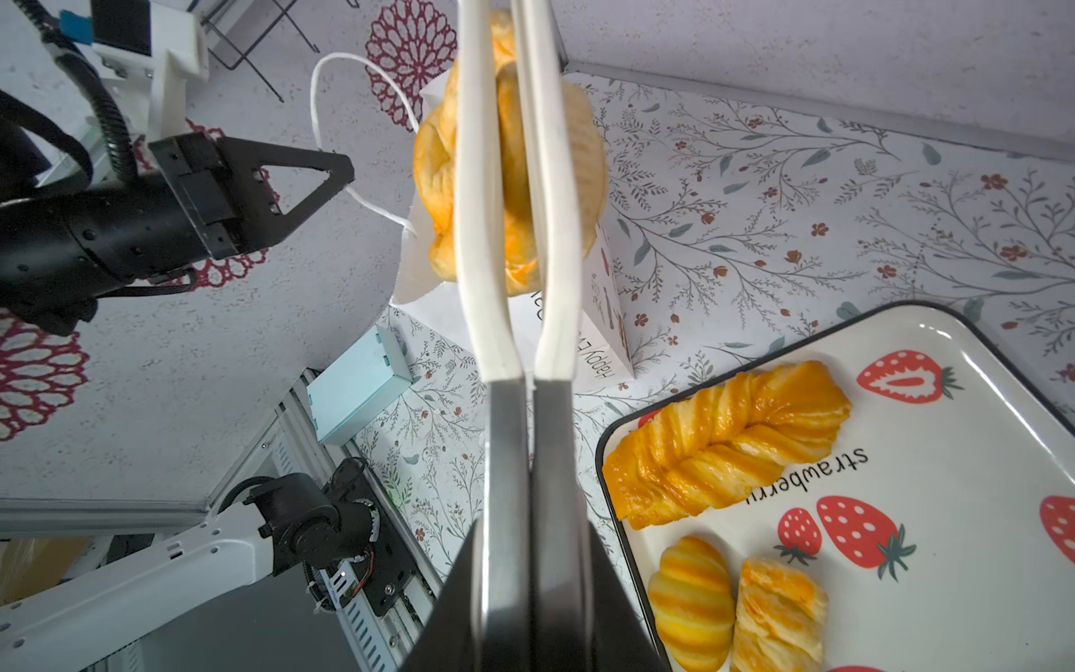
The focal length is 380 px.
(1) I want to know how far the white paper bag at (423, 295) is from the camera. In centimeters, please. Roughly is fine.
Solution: The white paper bag at (423, 295) is at a depth of 26 centimeters.
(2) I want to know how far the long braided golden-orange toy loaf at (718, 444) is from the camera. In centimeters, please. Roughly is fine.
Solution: The long braided golden-orange toy loaf at (718, 444) is at a depth of 36 centimeters.
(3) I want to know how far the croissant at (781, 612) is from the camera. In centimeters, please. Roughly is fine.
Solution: The croissant at (781, 612) is at a depth of 28 centimeters.
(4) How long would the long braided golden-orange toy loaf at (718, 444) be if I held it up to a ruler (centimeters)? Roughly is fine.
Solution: Based on the photo, the length of the long braided golden-orange toy loaf at (718, 444) is estimated at 22 centimeters.
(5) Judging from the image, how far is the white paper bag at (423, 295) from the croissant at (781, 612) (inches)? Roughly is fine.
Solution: distance from the white paper bag at (423, 295) to the croissant at (781, 612) is roughly 14 inches
